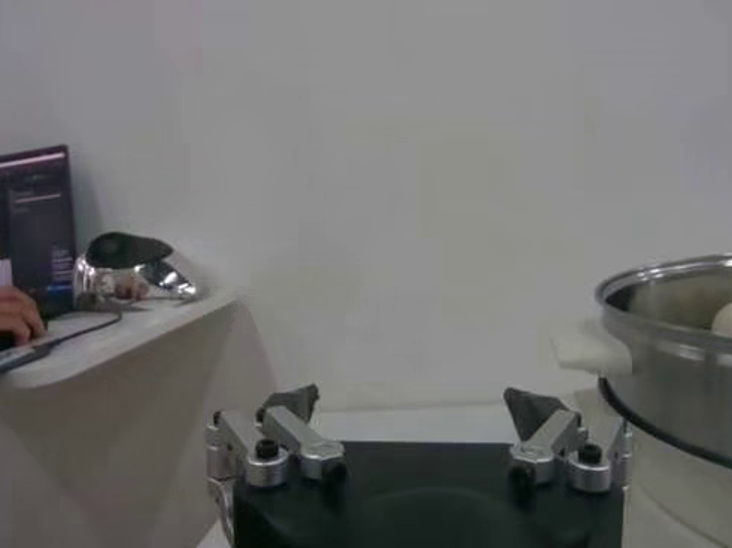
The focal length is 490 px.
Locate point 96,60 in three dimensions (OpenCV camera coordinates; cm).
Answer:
(-42.8, -34.0, 80.2)

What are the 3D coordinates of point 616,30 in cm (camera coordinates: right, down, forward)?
(32.4, -31.5, 61.1)

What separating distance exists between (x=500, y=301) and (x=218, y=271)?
1.444ft

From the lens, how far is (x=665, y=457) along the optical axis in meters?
0.281

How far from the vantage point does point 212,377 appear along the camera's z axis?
2.711 ft

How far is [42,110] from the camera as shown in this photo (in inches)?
33.00

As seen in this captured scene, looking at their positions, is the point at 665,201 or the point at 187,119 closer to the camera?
the point at 665,201

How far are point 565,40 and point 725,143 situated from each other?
244mm

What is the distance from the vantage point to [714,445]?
0.248m

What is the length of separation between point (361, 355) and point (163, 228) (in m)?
0.380

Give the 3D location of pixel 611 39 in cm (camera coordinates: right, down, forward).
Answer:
(31.9, -30.4, 61.4)

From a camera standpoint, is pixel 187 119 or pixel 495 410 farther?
pixel 187 119

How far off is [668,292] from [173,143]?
713 mm

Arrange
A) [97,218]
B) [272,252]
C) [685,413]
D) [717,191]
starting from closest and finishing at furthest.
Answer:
[685,413] < [717,191] < [272,252] < [97,218]

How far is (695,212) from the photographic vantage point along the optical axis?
0.615 meters

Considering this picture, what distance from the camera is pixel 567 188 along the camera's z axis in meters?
0.652

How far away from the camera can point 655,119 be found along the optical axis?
2.013 ft

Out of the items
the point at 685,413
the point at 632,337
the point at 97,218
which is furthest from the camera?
the point at 97,218

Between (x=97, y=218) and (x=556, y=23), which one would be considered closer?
(x=556, y=23)

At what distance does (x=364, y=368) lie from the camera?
75.8 centimetres

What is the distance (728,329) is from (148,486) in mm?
922

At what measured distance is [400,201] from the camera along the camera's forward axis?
2.330 ft

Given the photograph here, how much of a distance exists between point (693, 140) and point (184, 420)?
88.3cm
